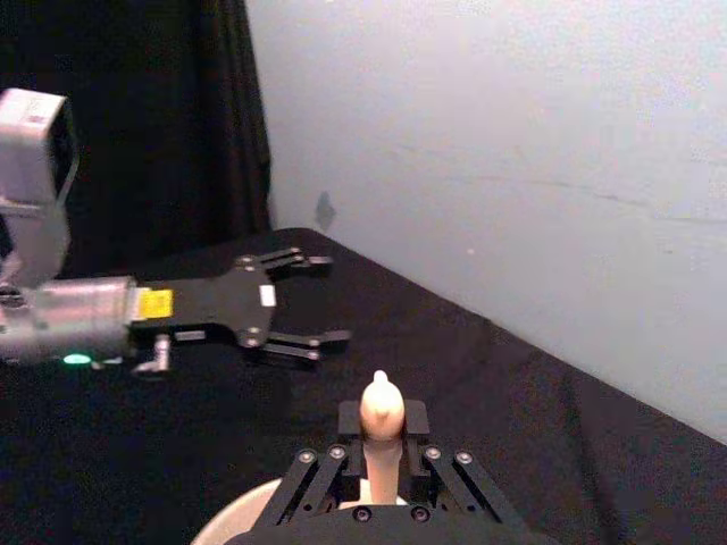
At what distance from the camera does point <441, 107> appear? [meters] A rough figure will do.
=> 0.51m.
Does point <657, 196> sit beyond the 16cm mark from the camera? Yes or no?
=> Yes.
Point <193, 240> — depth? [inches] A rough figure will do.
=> 36in.
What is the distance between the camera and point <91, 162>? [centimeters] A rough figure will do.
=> 77cm.
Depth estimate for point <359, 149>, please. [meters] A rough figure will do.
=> 0.66m.
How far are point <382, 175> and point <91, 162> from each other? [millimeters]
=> 524mm.
